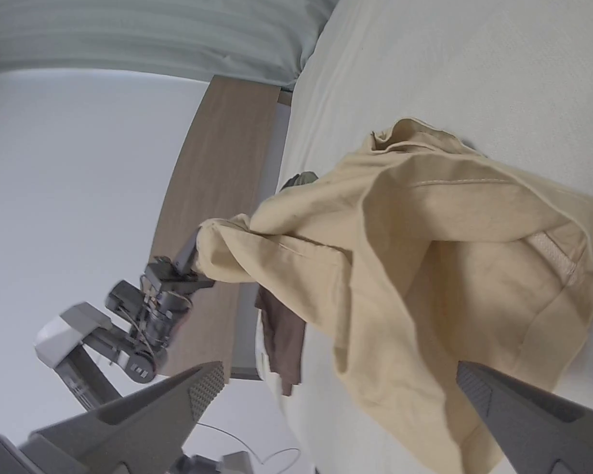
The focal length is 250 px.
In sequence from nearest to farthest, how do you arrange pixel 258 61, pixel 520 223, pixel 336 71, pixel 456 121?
1. pixel 520 223
2. pixel 456 121
3. pixel 336 71
4. pixel 258 61

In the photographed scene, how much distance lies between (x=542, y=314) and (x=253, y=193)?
1.125m

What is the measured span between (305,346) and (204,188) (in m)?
0.886

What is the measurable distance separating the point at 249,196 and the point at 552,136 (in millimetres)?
1107

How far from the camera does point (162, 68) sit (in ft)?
3.913

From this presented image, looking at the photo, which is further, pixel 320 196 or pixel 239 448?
pixel 239 448

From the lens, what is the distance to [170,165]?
44.83 inches

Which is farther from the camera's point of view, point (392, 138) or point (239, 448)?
point (239, 448)

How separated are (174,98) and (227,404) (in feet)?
4.985

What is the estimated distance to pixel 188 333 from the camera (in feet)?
3.024

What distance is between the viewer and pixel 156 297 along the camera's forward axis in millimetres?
346

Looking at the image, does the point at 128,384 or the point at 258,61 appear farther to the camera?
the point at 258,61

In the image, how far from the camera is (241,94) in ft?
4.147

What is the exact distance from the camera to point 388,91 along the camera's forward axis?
0.287m

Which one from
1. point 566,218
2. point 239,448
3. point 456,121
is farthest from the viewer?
point 239,448

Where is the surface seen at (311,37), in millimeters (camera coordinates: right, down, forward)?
(38, -945, 1001)

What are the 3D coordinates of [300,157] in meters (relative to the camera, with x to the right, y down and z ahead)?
(0.008, -0.239, 0.736)

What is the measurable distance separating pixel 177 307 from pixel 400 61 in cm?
46.3

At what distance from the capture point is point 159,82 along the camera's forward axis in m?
1.245

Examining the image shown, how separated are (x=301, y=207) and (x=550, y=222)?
0.185 m

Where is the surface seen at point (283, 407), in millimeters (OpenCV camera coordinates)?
(-45, 408, 535)

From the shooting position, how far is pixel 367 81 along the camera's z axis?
0.359m

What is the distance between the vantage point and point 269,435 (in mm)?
871
